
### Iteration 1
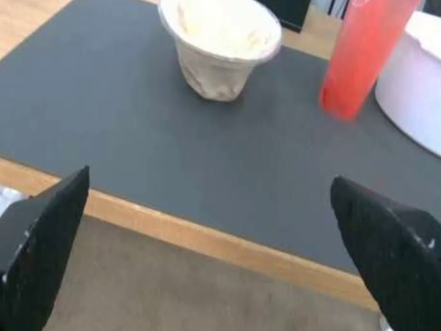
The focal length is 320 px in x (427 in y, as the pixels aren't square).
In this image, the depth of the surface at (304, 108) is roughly 45.1 centimeters.
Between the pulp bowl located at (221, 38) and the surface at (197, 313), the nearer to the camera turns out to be the pulp bowl located at (221, 38).

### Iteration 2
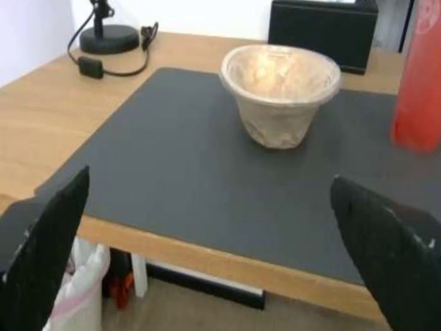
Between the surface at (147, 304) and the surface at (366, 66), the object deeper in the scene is the surface at (147, 304).
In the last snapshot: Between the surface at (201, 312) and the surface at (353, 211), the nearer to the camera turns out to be the surface at (353, 211).
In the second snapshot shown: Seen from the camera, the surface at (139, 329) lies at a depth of 113.3 centimeters.
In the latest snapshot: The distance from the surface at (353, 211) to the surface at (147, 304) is 121.1 centimeters.
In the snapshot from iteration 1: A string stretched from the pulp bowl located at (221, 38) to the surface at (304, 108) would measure 14.0 centimeters.
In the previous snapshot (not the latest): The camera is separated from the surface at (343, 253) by 29.2 centimeters.
